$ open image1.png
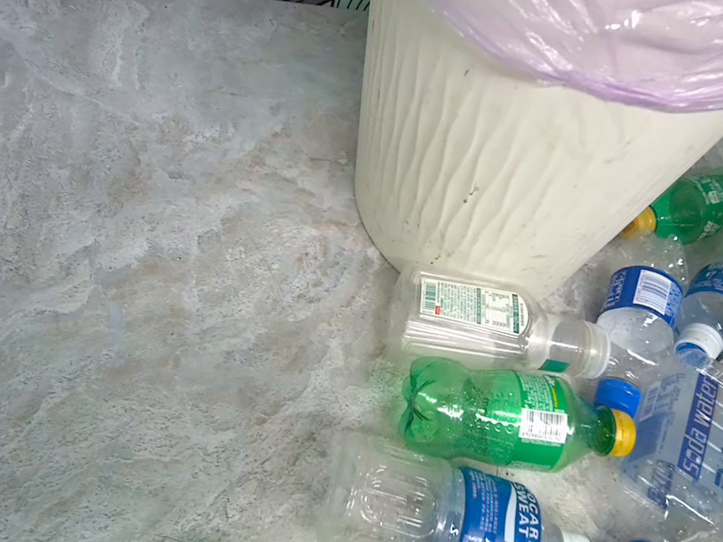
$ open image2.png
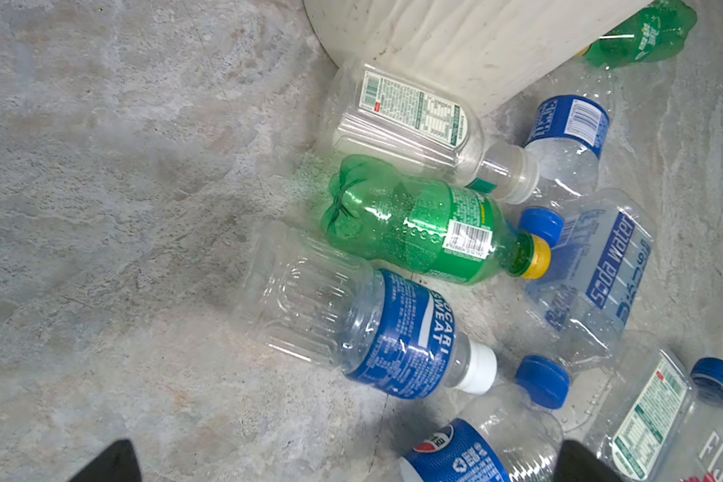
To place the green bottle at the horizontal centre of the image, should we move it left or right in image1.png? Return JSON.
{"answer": "left"}
